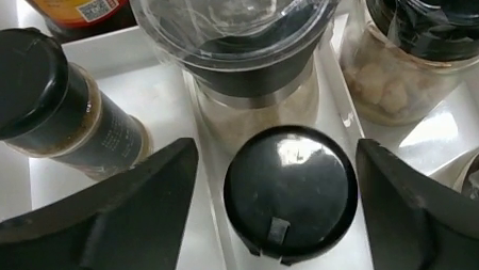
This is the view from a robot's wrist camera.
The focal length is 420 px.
Which has the lower depth value, the small black-capped jar at (290, 192) or the beige-filled black-capped jar at (434, 0)?
the small black-capped jar
Give me the width of the small black-capped jar at (290, 192), please. [centimeters]
around 3.9 centimeters
I'm wondering how far the beige-filled black-capped jar at (434, 0) is from the small black-capped jar at (290, 192). [centimeters]
around 8.2 centimeters
